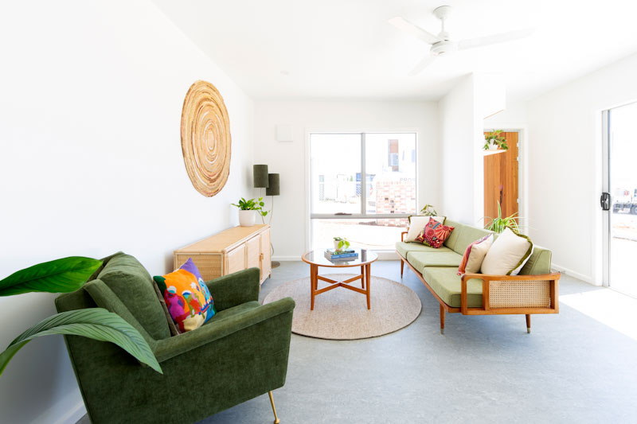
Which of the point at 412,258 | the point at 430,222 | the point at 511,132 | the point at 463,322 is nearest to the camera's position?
the point at 463,322

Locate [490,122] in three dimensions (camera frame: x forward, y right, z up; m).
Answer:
(4.97, 2.80, 1.46)

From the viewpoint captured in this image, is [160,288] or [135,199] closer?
[160,288]

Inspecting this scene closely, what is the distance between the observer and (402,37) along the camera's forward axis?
2943mm

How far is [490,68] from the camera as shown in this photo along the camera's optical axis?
147 inches

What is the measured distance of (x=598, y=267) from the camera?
12.2ft

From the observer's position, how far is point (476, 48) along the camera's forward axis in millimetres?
3248

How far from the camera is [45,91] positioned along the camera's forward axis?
1.49 meters

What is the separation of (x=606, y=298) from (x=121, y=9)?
5.13 meters

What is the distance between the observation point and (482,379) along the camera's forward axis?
1.90 metres

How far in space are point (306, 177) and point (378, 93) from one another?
67.9 inches

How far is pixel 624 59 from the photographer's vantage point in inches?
131

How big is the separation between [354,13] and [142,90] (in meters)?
1.80

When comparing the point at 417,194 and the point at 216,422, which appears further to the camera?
the point at 417,194

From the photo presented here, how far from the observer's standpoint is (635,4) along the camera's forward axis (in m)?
2.42

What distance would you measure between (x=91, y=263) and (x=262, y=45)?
292 centimetres

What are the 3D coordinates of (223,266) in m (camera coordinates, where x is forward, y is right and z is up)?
(2.53, -0.79, -0.46)

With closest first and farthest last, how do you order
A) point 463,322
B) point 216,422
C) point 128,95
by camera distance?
1. point 216,422
2. point 128,95
3. point 463,322

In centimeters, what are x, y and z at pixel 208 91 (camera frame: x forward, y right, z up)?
(331, -120, 132)

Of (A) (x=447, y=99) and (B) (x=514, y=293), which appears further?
(A) (x=447, y=99)

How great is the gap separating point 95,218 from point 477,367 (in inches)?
102

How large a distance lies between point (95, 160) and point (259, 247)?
2.05 metres

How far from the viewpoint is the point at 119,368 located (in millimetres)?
1208
